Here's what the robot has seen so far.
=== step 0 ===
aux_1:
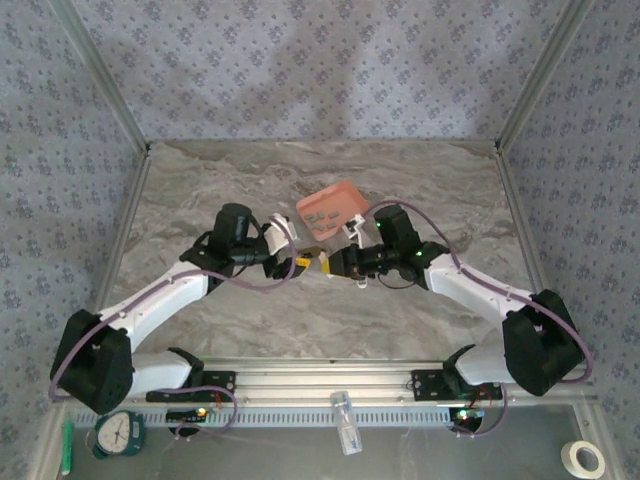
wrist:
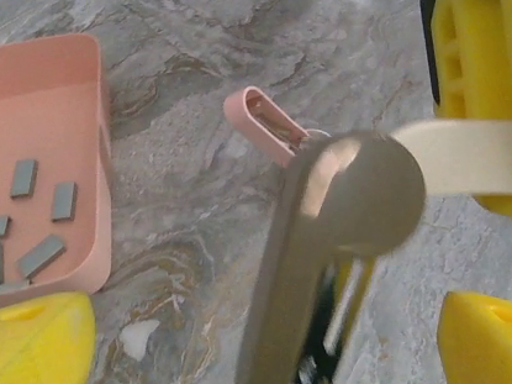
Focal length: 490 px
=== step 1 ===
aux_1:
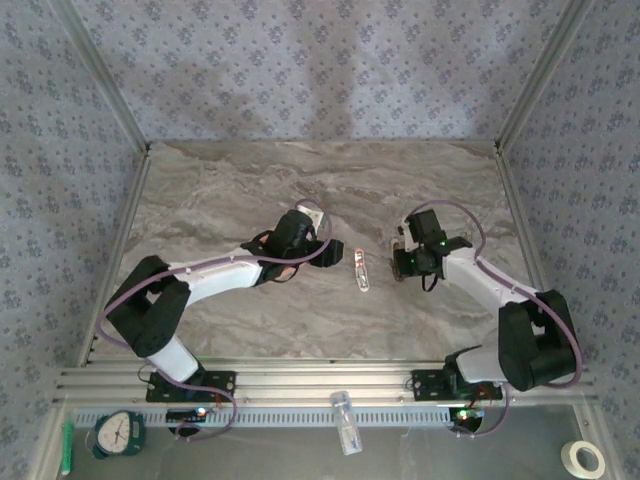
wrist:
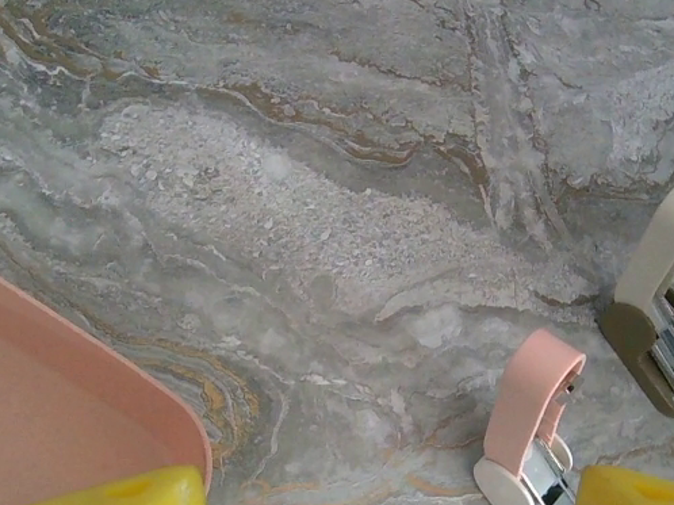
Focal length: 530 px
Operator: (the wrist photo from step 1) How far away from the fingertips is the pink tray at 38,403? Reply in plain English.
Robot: Approximately 12.3 centimeters.
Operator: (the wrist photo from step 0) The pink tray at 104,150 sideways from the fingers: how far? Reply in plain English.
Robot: Close to 9.8 centimeters to the left.
